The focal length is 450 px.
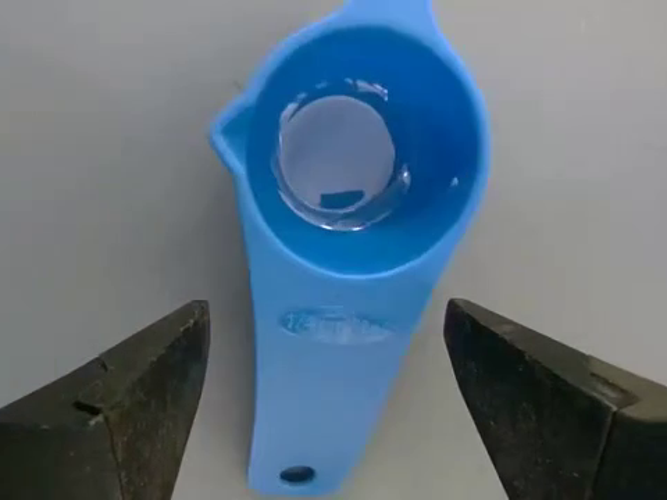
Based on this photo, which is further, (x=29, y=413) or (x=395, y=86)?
(x=395, y=86)

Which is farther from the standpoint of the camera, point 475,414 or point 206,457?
point 206,457

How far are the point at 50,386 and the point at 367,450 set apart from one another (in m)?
0.107

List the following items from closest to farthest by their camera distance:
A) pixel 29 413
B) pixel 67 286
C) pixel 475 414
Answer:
pixel 29 413
pixel 475 414
pixel 67 286

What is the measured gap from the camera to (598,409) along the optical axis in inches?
2.55

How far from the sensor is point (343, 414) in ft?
0.406

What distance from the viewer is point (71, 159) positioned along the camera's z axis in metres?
0.122

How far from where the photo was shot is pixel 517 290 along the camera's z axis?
153 millimetres

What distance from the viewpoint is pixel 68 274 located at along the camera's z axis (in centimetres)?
12.3

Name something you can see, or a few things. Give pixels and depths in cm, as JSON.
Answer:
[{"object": "blue measuring cup", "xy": [343, 195], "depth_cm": 13.1}]

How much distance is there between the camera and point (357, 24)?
0.097 metres

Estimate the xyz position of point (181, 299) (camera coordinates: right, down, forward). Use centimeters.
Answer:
(-4.5, 1.5, 13.0)

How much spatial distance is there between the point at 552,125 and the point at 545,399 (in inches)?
4.22

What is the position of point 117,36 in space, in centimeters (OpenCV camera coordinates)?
(-6.1, -6.0, 12.3)

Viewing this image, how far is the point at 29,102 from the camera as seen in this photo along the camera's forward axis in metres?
0.119

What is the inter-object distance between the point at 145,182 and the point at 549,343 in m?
0.108

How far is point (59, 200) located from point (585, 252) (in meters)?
0.166

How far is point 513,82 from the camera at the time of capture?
149 mm
